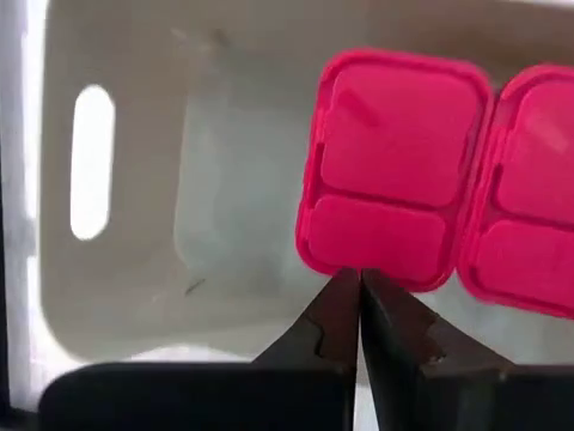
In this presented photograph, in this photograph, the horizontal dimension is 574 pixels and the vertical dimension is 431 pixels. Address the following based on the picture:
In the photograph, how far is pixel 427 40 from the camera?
0.171 metres

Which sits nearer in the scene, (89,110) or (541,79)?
(541,79)

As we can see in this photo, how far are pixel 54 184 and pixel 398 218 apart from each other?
210mm

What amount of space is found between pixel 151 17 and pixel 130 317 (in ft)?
0.521

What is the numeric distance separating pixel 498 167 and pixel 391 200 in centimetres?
3.1

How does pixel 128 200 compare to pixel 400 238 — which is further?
pixel 128 200

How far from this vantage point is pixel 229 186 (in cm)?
21.2

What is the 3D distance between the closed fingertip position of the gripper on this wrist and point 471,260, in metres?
0.034

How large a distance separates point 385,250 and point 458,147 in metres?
0.036

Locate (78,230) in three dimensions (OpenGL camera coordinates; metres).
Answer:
(-0.116, -0.008, -0.229)

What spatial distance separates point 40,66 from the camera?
8.95 inches

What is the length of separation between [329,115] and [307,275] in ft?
0.378

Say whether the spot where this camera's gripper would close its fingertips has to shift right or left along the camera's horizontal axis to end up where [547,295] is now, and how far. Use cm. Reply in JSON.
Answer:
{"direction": "right", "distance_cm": 5.5}

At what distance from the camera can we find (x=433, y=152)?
4.23 inches

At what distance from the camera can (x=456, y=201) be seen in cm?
10.8

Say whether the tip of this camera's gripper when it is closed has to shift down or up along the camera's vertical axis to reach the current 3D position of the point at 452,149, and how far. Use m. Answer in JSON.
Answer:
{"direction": "up", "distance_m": 0.039}

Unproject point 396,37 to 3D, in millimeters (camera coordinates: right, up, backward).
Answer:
(51, 82, -175)

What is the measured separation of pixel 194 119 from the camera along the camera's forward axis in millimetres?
210

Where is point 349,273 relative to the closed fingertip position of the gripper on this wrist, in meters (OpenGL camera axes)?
(-0.005, 0.005, 0.010)

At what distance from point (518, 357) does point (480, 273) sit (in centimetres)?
11.4

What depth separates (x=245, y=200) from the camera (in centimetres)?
21.1

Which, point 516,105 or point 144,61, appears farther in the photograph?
point 144,61

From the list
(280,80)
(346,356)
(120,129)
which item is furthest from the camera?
(120,129)

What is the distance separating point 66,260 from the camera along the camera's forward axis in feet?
0.716

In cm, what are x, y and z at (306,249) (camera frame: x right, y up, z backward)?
(0.6, -1.1, -12.1)

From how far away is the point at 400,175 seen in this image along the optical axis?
11.1 centimetres

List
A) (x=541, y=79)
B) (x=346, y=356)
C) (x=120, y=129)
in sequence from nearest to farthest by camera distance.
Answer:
(x=346, y=356)
(x=541, y=79)
(x=120, y=129)
